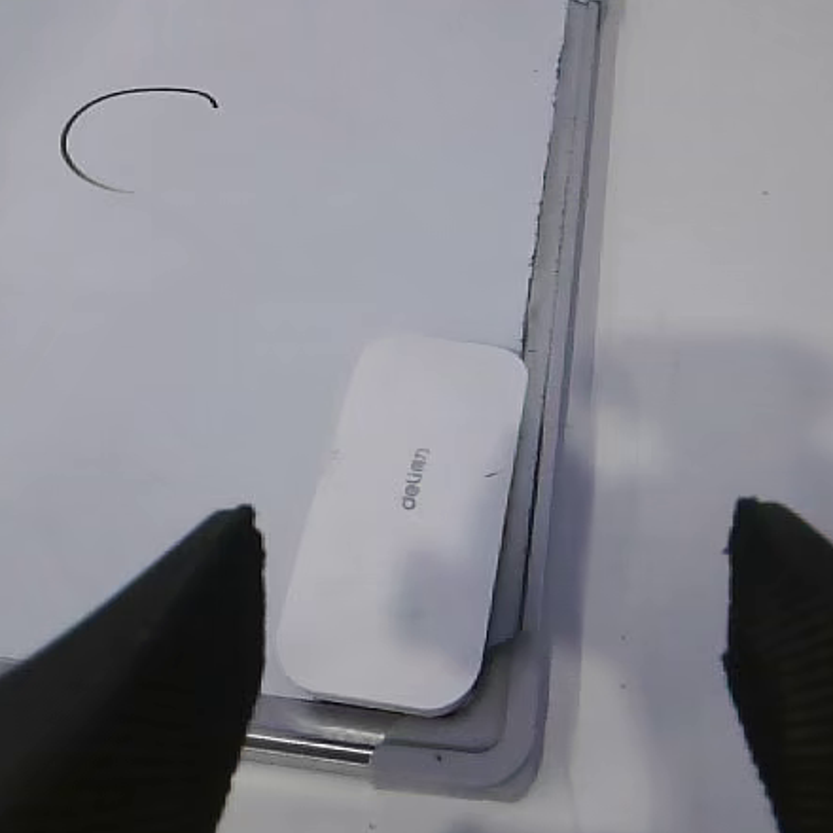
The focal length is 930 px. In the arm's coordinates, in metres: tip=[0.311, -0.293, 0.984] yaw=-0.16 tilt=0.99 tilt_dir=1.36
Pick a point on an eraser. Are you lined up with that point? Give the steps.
Eraser: pixel (402, 515)
Spot straight below the gripper: (441, 776)
Error right in the image ≈ -0.015 m
Error up in the image ≈ 0.072 m
Image right, in the arm's axes = (cos(yaw), sin(yaw)) = (cos(-0.16), sin(-0.16)) = (0.987, -0.159)
Image up, in the arm's axes = (-sin(yaw), cos(yaw)) = (0.159, 0.987)
Move = error right · image right + error up · image up = -0.015 · (0.987, -0.159) + 0.072 · (0.159, 0.987) = (-0.003, 0.073) m
Target = tip + move = (0.311, -0.293) + (-0.003, 0.073) = (0.308, -0.220) m
Length of the move = √((-0.003)² + 0.073²) = 0.073 m
Lined up (within 0.02 m)? 0.073 ≥ 0.02, so no
